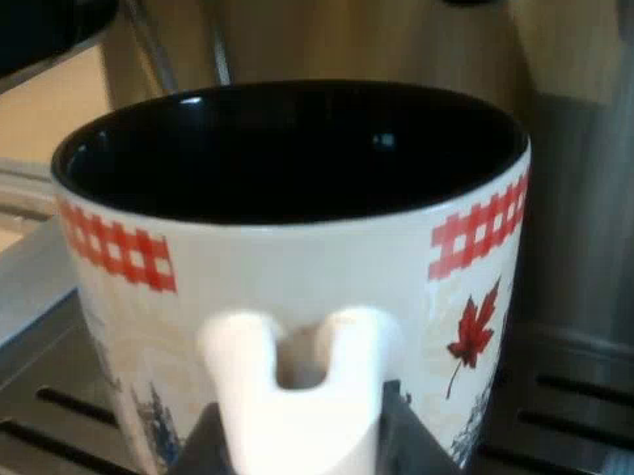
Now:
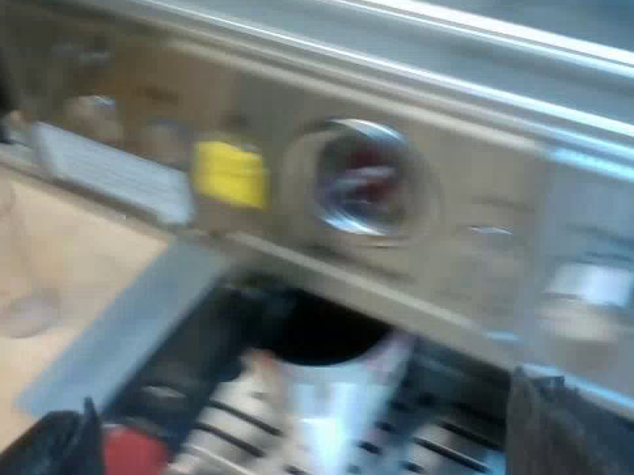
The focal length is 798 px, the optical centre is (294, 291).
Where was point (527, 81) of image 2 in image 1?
out of view
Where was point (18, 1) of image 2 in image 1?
out of view
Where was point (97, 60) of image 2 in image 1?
out of view
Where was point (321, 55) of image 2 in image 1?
out of view
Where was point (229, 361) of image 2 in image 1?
hidden
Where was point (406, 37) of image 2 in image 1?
out of view
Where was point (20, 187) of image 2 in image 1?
out of view
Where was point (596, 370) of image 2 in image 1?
out of view
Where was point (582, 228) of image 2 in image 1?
out of view
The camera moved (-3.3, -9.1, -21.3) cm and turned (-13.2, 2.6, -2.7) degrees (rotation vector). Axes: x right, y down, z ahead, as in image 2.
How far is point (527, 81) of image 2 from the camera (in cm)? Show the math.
Same point in image 1: out of view, so can't triangulate
Depth by eye ≈ 20.5 cm
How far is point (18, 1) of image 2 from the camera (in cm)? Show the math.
Same point in image 1: out of view, so can't triangulate
Depth by eye ≈ 25.8 cm
